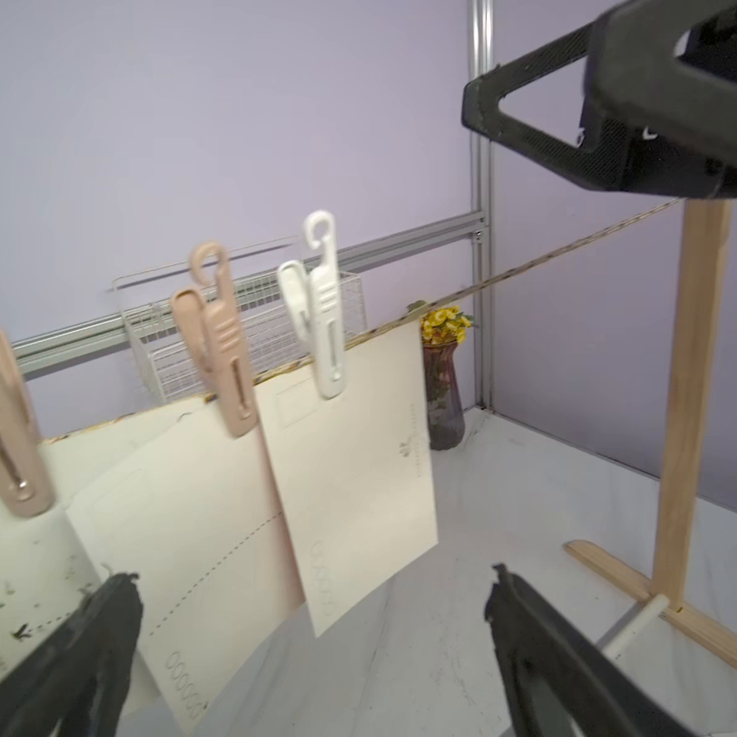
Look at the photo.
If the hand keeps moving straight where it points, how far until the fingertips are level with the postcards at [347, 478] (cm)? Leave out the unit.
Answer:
10.0
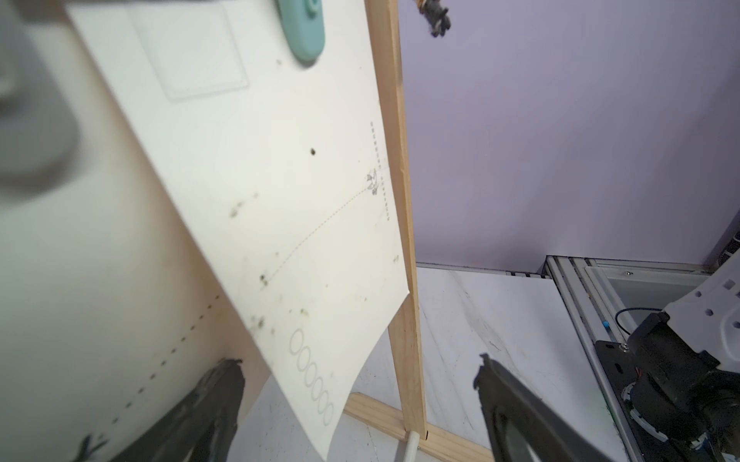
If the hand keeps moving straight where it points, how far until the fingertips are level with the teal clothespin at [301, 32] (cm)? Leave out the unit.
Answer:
3.7
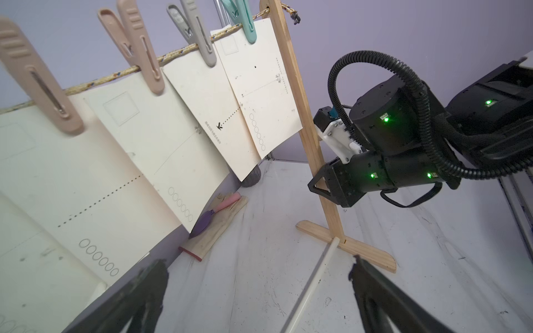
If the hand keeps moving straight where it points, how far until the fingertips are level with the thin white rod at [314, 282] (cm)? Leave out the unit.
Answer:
18.2
